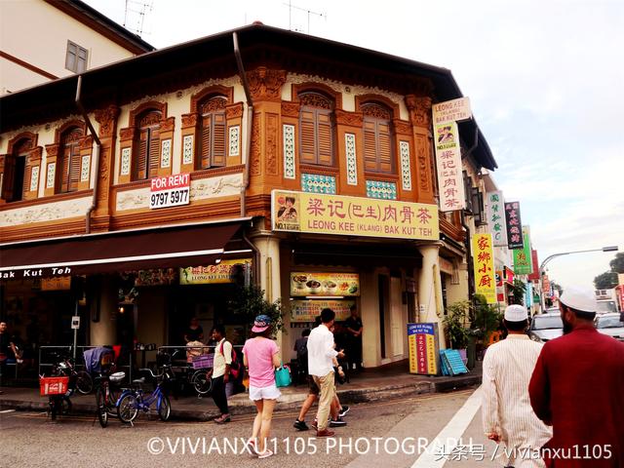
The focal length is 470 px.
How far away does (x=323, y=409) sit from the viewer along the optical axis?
270 inches

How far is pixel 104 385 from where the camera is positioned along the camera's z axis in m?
8.50

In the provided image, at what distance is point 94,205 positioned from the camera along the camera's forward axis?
43.5 ft

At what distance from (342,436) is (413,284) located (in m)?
10.9

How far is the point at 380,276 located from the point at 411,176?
3975mm

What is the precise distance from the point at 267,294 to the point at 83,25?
54.6 ft

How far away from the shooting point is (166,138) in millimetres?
12820

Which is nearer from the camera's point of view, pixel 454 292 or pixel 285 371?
pixel 285 371

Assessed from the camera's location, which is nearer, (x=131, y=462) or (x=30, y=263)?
(x=131, y=462)

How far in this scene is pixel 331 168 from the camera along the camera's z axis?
12195 millimetres

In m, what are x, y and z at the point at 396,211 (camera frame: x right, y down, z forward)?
(2.16, -0.59, 12.13)

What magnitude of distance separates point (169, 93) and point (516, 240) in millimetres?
20415

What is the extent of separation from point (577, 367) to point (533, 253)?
6054 cm

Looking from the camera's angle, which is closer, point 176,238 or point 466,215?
point 176,238

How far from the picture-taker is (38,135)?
1515cm

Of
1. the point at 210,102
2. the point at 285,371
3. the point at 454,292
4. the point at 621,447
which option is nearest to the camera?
the point at 621,447

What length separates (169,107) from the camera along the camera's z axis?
13.0 meters

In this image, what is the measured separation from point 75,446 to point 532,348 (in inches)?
259

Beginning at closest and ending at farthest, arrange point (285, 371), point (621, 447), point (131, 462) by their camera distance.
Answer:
point (621, 447) → point (131, 462) → point (285, 371)

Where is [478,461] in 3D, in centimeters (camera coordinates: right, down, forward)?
(197, 270, 562)

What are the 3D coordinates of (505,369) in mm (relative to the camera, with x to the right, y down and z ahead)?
(1391, 971, 3408)

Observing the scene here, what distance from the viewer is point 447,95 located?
14.3m

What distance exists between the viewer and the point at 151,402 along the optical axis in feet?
28.5
